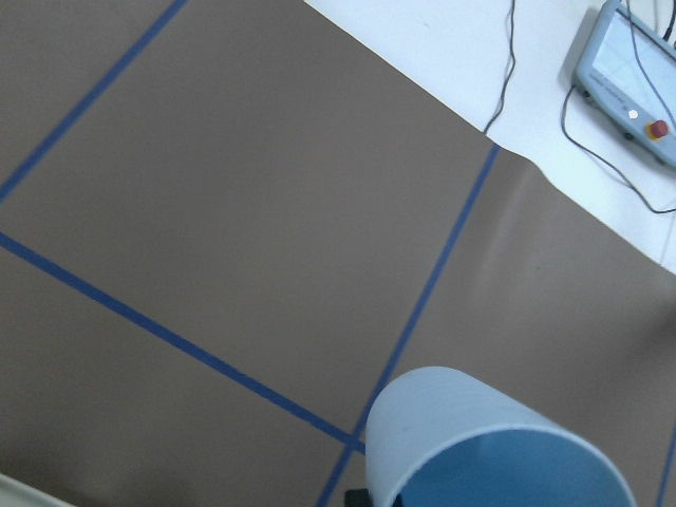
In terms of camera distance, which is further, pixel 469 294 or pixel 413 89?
pixel 413 89

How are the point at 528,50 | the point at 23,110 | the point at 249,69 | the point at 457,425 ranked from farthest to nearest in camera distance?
the point at 528,50 → the point at 249,69 → the point at 23,110 → the point at 457,425

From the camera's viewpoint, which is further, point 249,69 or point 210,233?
point 249,69

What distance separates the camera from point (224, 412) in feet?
1.486

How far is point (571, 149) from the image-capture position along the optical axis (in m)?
0.782

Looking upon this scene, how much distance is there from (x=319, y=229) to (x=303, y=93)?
0.518 ft

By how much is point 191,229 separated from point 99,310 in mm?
110

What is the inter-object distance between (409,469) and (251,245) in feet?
1.212

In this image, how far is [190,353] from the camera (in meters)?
0.455

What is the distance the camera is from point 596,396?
0.577 meters

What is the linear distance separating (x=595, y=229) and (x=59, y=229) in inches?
23.95

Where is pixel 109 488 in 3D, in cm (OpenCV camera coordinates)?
(-19.3, 19.6, 41.2)

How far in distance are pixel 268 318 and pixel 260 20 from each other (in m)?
0.335

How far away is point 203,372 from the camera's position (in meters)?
0.455

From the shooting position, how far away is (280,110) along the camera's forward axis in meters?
0.537

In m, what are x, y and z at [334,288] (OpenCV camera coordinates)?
(-0.004, 0.034, 0.511)

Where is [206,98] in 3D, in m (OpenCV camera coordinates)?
(-0.138, -0.165, 0.515)

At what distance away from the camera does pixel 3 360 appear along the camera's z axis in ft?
1.346

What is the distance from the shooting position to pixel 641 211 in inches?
30.90

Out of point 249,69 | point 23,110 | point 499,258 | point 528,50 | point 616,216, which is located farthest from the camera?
point 528,50

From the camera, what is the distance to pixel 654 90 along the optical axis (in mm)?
808

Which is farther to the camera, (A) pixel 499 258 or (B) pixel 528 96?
(B) pixel 528 96

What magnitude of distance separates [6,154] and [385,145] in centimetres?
37.7
